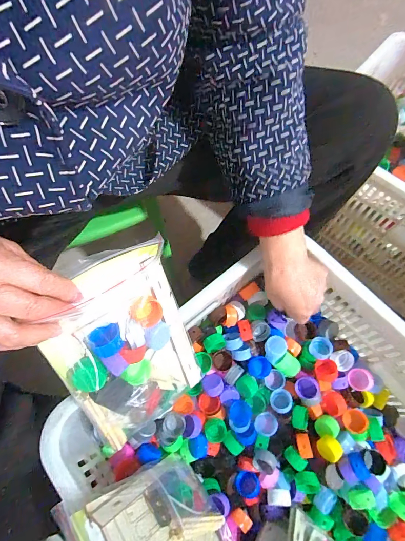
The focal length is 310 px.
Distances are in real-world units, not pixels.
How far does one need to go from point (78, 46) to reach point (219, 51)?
169 millimetres

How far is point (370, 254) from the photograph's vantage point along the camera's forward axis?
2.139 feet

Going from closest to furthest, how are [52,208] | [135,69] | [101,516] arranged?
[135,69] → [52,208] → [101,516]

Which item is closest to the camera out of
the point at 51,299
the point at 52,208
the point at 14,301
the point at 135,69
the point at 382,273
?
the point at 135,69

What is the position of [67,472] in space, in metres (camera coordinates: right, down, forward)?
(-0.138, 0.206, 0.314)

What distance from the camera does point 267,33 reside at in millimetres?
266

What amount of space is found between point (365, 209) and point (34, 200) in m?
0.580

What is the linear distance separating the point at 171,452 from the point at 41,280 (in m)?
0.348

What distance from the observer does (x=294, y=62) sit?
28.5 centimetres

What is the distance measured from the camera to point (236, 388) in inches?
19.01

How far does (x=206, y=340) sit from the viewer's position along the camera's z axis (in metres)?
0.468

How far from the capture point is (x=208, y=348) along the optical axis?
1.555ft

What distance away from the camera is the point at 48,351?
29.4 cm

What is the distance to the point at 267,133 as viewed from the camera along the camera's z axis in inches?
12.19

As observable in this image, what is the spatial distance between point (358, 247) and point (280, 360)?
0.336m

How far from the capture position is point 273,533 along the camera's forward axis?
422 millimetres

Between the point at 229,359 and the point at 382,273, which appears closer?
the point at 229,359

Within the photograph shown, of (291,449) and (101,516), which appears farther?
(291,449)

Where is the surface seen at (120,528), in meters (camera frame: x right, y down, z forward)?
(-0.082, 0.258, 0.307)

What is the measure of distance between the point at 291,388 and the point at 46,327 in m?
0.377

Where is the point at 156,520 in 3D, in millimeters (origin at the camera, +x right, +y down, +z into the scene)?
(-53, 284, 349)

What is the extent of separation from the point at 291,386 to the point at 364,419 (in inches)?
4.25
